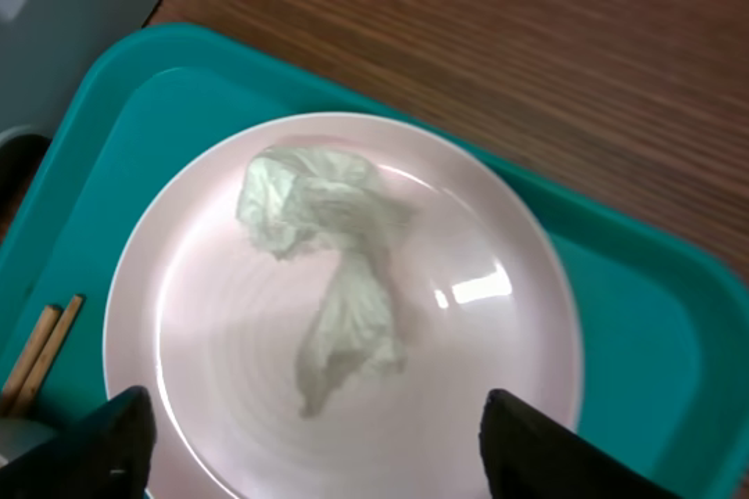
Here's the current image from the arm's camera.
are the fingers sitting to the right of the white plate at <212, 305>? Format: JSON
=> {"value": true}
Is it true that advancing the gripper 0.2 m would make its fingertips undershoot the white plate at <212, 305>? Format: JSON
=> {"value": false}
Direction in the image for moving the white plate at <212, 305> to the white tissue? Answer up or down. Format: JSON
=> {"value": "up"}
